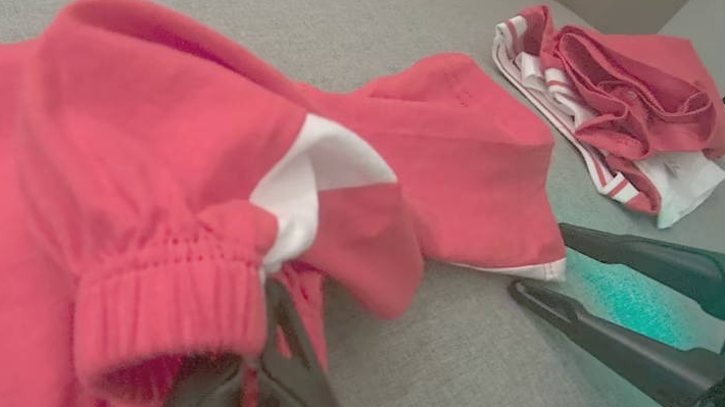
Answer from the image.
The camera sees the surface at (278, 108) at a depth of 10.8 centimetres.
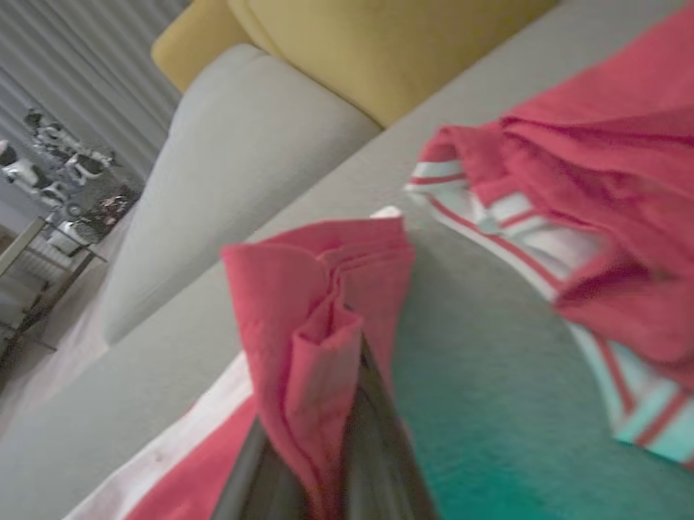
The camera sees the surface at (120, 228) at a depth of 272.7 centimetres.
